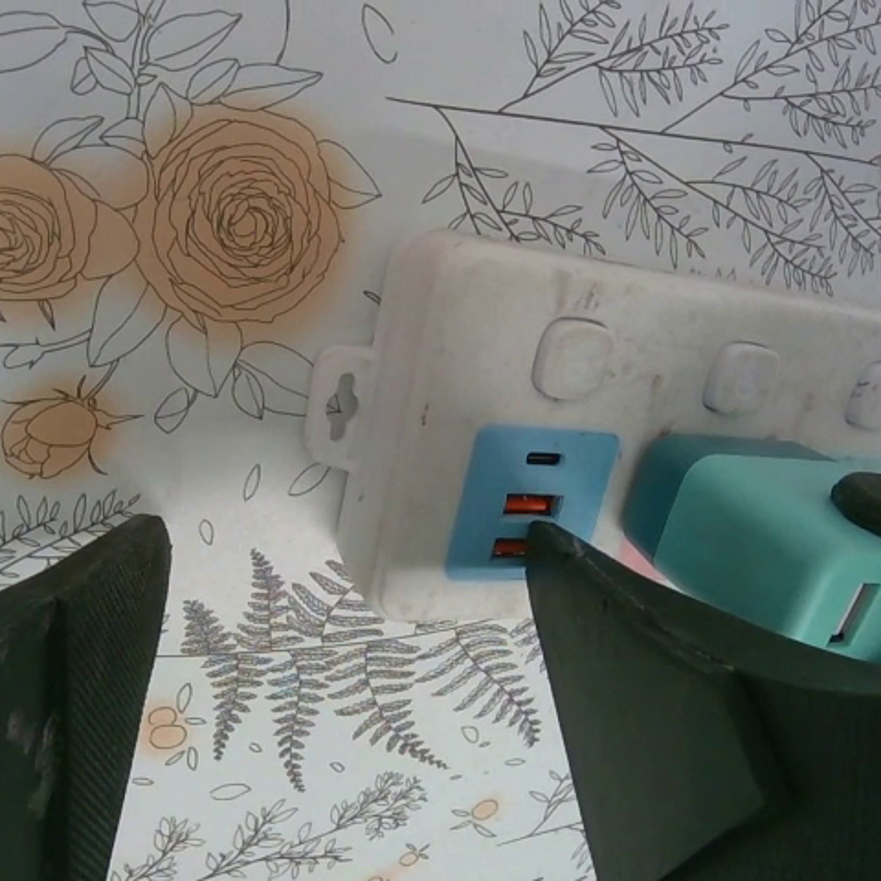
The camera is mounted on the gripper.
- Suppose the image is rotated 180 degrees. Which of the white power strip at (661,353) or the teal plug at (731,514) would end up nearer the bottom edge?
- The white power strip
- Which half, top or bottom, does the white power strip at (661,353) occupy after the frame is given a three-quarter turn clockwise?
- Top
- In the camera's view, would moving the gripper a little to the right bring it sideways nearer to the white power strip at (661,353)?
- Yes
